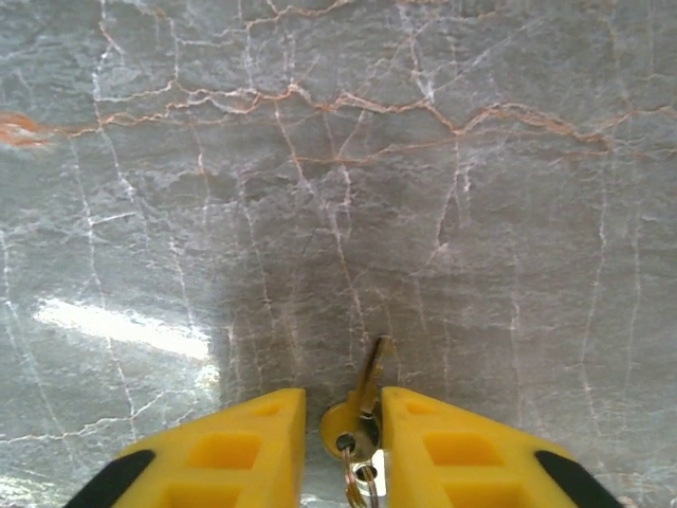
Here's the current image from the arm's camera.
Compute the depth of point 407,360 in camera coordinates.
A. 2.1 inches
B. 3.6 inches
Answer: B
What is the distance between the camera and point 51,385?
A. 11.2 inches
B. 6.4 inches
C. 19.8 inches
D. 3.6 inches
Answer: D
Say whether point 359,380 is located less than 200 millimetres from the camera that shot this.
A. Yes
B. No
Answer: A
